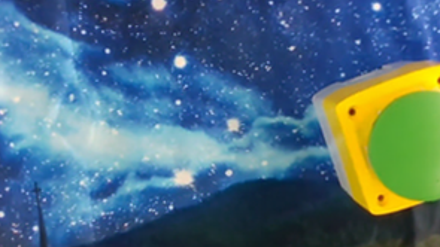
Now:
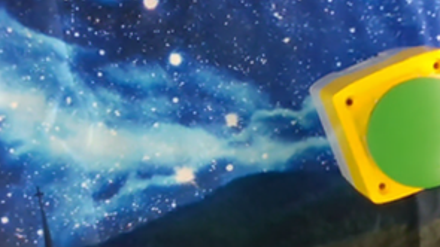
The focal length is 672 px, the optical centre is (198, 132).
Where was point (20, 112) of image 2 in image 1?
[22, 106]
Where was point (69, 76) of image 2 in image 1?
[73, 73]
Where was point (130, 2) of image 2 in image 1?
[138, 2]
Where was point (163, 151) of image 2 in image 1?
[163, 152]
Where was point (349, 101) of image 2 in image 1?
[352, 111]
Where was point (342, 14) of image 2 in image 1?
[348, 25]
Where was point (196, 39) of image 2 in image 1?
[202, 43]
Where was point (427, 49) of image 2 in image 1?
[431, 64]
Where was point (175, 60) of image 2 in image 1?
[180, 62]
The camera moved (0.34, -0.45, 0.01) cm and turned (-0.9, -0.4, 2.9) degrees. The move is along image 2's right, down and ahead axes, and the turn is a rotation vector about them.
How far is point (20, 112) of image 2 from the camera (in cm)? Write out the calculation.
Match in image 1: (22, 106)
Lens distortion: small
Without the rotation = (22, 106) rotated by (0.9, 0.4, -2.9) degrees = (26, 104)
Disparity in y = 104 − 112 = -8 px, too small to triangulate
Depth by eye ≈ 41.5 cm
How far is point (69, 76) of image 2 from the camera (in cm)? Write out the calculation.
Match in image 1: (73, 73)
Lens distortion: small
Without the rotation = (73, 73) rotated by (0.9, 0.4, -2.9) degrees = (75, 69)
Disparity in y = 69 − 76 = -7 px, too small to triangulate
Depth by eye ≈ 41.2 cm
